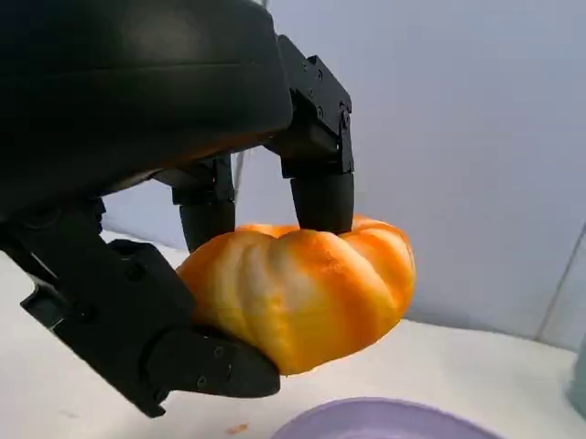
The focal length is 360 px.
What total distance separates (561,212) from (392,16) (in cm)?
26.1

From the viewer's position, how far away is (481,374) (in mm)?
316

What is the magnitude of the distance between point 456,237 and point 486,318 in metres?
0.102

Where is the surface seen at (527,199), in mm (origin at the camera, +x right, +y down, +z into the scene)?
(235, -22, 365)

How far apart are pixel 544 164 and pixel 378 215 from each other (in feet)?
0.555

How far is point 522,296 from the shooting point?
15.27 inches

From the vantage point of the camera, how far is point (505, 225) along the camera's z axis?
374 mm

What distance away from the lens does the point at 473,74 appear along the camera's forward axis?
1.135ft

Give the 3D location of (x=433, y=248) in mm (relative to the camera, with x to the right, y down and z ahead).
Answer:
(147, 30, 392)

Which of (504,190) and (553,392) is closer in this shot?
(553,392)

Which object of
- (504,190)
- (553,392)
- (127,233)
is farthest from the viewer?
(127,233)

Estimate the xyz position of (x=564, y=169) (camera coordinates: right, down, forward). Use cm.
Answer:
(26.3, -5.1, 35.2)

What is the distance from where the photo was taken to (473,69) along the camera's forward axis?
0.345 meters

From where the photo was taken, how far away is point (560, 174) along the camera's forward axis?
35.3cm

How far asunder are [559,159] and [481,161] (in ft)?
0.239

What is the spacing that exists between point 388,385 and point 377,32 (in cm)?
32.5

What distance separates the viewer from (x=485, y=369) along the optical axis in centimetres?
32.5

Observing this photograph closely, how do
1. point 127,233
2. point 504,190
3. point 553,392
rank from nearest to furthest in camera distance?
point 553,392 < point 504,190 < point 127,233

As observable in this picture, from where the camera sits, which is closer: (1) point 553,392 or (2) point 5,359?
(2) point 5,359

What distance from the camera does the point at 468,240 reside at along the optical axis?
0.384m

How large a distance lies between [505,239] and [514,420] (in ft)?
0.593

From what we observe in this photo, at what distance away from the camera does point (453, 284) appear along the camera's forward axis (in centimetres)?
39.7

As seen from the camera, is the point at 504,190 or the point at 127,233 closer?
the point at 504,190
